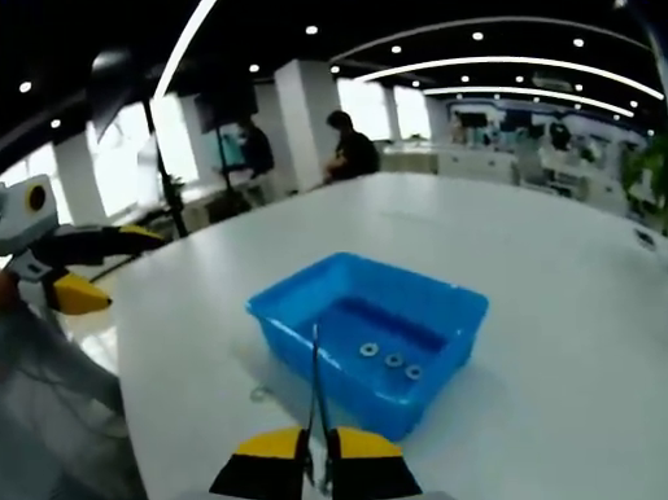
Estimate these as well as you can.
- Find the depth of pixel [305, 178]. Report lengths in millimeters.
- 4222 millimeters
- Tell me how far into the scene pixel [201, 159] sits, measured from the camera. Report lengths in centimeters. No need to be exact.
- 375 centimeters
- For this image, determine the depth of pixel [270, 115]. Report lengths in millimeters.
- 4187 millimeters
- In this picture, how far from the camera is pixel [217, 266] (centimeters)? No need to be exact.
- 48 centimeters
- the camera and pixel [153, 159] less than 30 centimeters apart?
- Nope
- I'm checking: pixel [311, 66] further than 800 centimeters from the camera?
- Nope
